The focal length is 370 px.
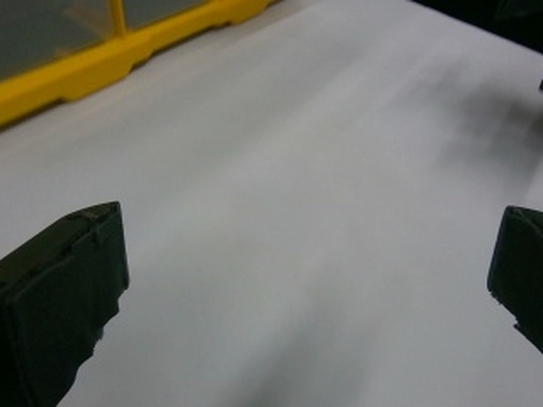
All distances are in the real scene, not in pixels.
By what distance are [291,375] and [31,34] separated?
251mm

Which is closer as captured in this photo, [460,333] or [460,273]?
[460,333]

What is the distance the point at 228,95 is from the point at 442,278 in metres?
0.21

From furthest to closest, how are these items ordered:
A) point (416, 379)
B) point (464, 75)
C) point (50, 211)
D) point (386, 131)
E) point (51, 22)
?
1. point (464, 75)
2. point (386, 131)
3. point (51, 22)
4. point (50, 211)
5. point (416, 379)

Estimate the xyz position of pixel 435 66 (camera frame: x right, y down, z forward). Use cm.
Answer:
(17.5, -14.6, 39.0)

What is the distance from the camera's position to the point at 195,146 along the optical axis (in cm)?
25.7

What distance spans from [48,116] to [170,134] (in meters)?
0.08

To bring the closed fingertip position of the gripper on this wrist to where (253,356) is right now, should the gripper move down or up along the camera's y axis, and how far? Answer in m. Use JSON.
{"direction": "down", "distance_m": 0.065}

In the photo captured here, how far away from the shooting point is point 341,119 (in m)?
0.30

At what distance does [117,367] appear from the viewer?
162 millimetres

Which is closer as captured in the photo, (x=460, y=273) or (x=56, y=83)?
(x=460, y=273)

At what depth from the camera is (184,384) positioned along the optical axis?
0.16m

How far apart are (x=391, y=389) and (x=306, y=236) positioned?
0.300 ft

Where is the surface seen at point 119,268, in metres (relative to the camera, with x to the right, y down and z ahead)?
(-0.034, 0.015, 0.082)

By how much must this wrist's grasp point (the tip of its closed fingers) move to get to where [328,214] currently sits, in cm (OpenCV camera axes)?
(2.6, 0.0, 12.3)

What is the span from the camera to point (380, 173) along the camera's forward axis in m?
0.27

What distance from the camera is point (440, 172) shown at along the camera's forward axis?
282 mm

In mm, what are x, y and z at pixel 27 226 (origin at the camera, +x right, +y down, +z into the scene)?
(-131, 12, 198)

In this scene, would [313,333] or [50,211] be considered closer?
[313,333]

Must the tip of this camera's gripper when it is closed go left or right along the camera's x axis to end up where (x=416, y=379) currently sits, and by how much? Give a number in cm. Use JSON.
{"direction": "right", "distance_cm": 6.1}

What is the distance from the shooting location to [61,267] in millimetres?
64

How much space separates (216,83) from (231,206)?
0.13 m

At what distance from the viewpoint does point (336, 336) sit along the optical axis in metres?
0.19

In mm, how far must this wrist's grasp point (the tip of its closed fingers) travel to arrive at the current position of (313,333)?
93

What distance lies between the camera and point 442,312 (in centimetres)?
20.5

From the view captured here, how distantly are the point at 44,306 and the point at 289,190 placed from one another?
7.59 inches

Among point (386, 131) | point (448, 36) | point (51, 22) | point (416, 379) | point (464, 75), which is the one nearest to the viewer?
point (416, 379)
